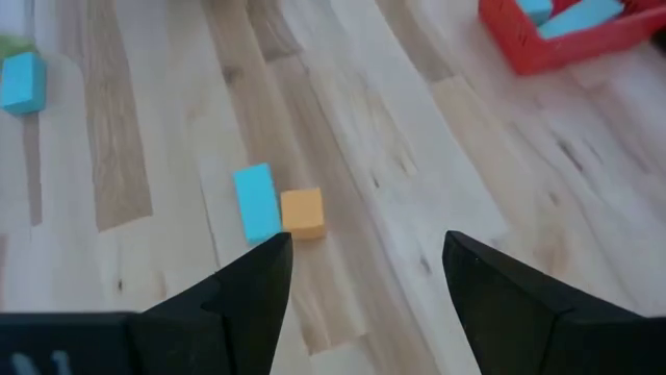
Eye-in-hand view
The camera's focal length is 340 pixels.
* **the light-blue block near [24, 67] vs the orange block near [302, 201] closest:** the orange block
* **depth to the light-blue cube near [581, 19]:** 31.0 centimetres
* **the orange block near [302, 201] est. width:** 3.0 centimetres
